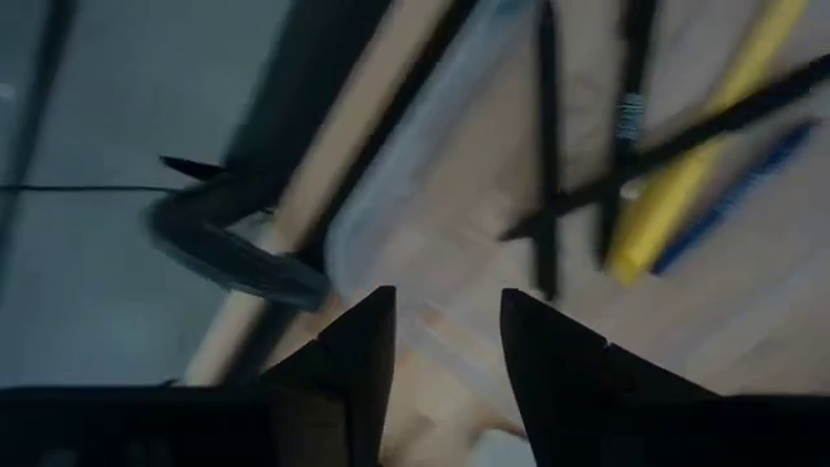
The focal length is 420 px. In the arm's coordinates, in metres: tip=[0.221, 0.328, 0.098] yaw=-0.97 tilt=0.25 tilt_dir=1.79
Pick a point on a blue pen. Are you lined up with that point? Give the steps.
Blue pen: at (785, 149)
Going straight down, the gripper lands at: (487, 224)
Gap right in the image ≈ 0.122 m
Gap up in the image ≈ 0.036 m
Image right, in the arm's axes = (cos(yaw), sin(yaw)) = (cos(-0.97), sin(-0.97)) = (0.565, -0.825)
Image up, in the arm's axes = (-sin(yaw), cos(yaw)) = (0.825, 0.565)
Move = gap right * image right + gap up * image up = 0.122 * (0.565, -0.825) + 0.036 * (0.825, 0.565) = (0.099, -0.080) m
New position = tip + move = (0.221, 0.328) + (0.099, -0.080) = (0.320, 0.248) m
Distance to move = sqrt(0.099^2 + (-0.080)^2) = 0.127 m
Lined up (within 0.02 m)? 0.127 >= 0.02, so no
